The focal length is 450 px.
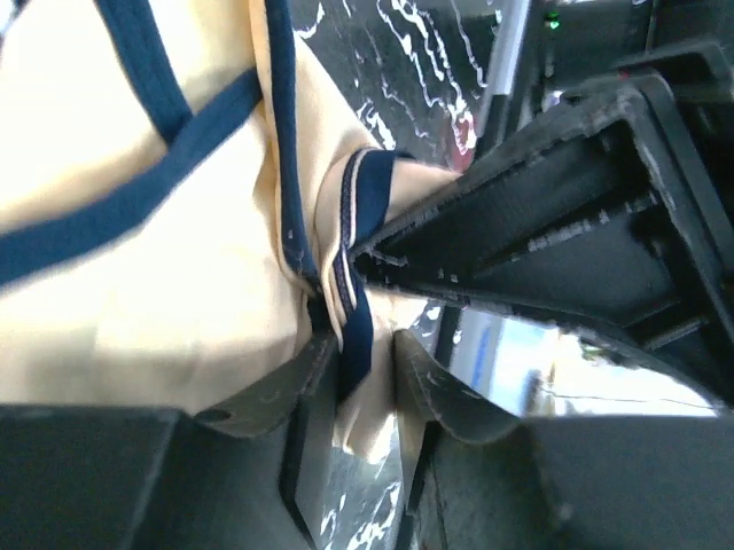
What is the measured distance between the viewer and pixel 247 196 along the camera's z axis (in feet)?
0.372

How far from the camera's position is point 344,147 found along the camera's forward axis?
12.8 centimetres

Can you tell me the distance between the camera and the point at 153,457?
0.033 m

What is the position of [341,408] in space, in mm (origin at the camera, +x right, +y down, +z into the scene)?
(-9, 41, 142)

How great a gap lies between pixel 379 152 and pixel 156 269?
6.5 cm

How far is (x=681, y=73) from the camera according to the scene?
0.098 metres

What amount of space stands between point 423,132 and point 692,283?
13.1cm

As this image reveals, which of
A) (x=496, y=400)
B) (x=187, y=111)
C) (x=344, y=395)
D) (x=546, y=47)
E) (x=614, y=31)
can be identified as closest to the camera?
(x=187, y=111)

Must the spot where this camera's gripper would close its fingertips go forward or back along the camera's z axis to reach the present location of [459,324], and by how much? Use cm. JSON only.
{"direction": "forward", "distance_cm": 14.3}

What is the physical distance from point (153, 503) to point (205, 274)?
79 mm

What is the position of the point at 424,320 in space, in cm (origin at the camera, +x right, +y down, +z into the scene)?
(3.0, 2.2, 24.0)

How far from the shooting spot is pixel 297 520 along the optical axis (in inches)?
3.22

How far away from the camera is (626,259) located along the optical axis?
0.114 m

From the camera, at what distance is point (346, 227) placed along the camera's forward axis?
121 millimetres

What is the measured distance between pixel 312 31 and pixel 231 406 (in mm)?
107

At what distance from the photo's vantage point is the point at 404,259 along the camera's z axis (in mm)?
124

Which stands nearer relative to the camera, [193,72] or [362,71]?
[193,72]

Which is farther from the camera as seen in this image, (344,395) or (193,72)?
(344,395)

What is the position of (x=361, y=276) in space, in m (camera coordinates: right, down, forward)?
(-0.002, -0.001, 0.128)

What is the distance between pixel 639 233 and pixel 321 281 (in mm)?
84

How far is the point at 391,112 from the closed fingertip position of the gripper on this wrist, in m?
0.090

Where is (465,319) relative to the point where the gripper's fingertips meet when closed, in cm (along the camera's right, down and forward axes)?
(6.6, 0.7, 15.0)

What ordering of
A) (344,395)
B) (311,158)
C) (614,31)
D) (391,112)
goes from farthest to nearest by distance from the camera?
(614,31) > (391,112) > (344,395) > (311,158)

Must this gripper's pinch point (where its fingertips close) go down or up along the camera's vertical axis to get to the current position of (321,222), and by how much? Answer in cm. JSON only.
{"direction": "up", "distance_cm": 3.5}

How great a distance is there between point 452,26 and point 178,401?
0.679ft

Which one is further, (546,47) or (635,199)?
(546,47)

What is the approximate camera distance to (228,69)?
105mm
